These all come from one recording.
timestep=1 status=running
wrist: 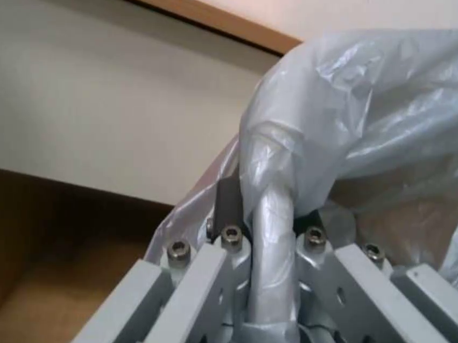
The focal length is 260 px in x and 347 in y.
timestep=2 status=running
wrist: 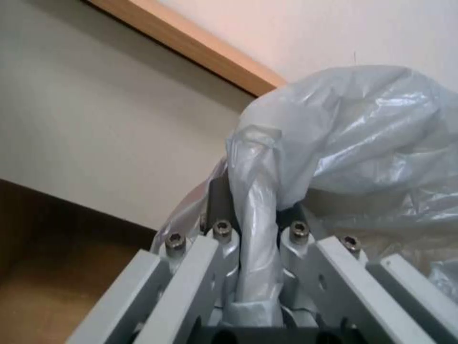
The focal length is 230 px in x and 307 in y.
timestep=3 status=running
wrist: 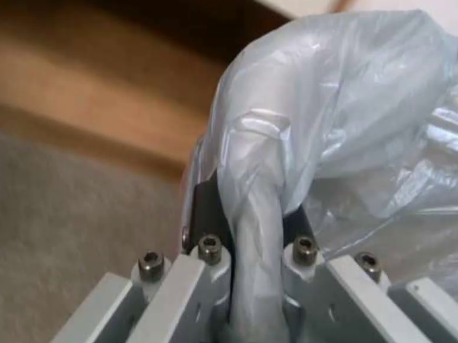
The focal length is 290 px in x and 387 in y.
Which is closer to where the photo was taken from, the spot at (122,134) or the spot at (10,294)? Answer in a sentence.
Of the spot at (10,294) and the spot at (122,134), the one nearer the lens is the spot at (10,294).
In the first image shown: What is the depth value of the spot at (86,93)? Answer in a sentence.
From the look of it, the spot at (86,93) is 221 mm from the camera.
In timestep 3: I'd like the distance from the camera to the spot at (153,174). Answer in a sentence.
The spot at (153,174) lies at roughly 472 mm from the camera.
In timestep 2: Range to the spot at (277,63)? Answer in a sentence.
The camera sees the spot at (277,63) at a depth of 495 mm.
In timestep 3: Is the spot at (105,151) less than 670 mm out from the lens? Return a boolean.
true
